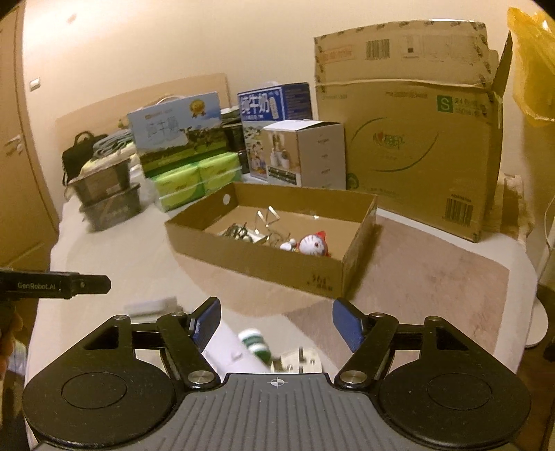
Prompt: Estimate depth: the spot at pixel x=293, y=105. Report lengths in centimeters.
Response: 58.1 cm

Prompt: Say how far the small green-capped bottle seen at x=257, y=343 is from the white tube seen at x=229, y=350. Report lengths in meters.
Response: 0.036 m

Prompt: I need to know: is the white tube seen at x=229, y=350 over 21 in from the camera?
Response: no

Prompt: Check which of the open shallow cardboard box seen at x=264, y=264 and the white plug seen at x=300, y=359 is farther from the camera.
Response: the open shallow cardboard box

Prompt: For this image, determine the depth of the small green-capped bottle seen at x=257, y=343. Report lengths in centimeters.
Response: 25.6 cm

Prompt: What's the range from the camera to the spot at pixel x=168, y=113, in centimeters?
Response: 62.8 cm

